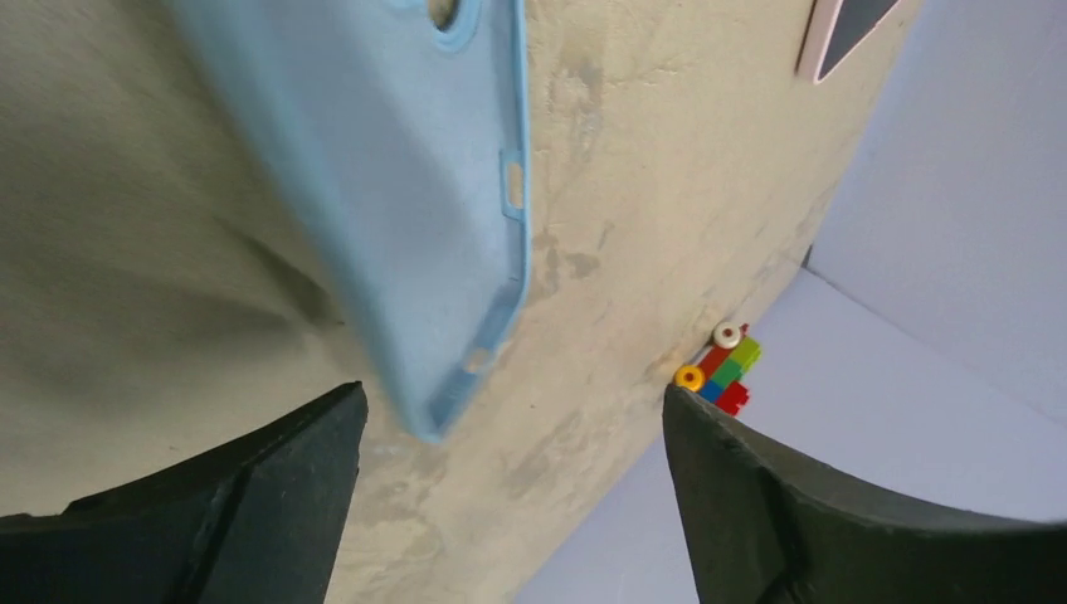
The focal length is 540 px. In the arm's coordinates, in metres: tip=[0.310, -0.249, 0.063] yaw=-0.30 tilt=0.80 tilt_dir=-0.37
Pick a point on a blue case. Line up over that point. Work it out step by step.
Blue case: at (375, 101)
Spot straight below the gripper: (407, 301)
Gap right in the picture ≈ 0.007 m (measured in the arm's xy plane; from this camera angle, the point appears left of the landing spot)
Gap up in the picture ≈ 0.064 m
Picture right, in the arm's axes = (cos(yaw), sin(yaw)) = (cos(-0.30), sin(-0.30)) = (0.955, -0.296)
Picture up, in the arm's axes = (-sin(yaw), cos(yaw)) = (0.296, 0.955)
Move = gap right × picture right + gap up × picture up = 0.007 × (0.955, -0.296) + 0.064 × (0.296, 0.955) = (0.026, 0.059) m
Target = tip + move = (0.310, -0.249) + (0.026, 0.059) = (0.336, -0.190) m
Length of the move = √(0.026² + 0.059²) = 0.064 m
Lined up before moving (within 0.02 m)? 0.064 ≥ 0.02, so no
